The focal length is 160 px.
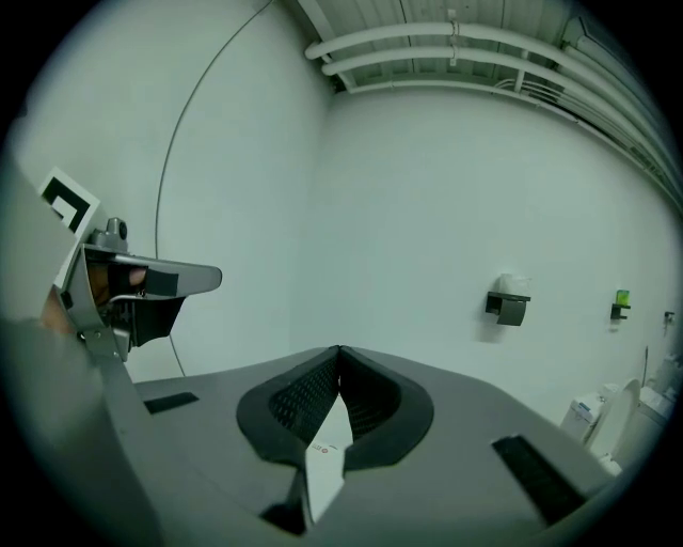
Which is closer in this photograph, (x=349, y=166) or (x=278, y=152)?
(x=278, y=152)

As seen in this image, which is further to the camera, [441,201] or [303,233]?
[303,233]

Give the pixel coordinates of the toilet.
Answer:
(610, 424)

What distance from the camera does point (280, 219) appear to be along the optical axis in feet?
2.59

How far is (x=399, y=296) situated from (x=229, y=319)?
30.42 inches

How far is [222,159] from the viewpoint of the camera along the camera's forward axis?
1.485ft

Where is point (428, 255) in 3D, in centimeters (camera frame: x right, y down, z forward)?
(41.7, -6.6, 72.0)

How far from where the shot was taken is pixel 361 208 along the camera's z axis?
0.86 meters

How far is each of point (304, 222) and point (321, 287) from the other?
1.396 feet

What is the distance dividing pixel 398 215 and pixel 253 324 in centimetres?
89.8

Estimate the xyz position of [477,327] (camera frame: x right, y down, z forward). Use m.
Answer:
(0.647, 0.277, 0.610)

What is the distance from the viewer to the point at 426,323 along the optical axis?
703 mm

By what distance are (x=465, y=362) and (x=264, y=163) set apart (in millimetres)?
1359

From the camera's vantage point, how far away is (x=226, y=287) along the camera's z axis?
555mm

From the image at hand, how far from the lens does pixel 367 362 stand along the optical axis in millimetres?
88

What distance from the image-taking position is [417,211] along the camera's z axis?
2.453 ft

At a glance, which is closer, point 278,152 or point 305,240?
point 278,152

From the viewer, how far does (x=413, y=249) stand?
74.8 cm
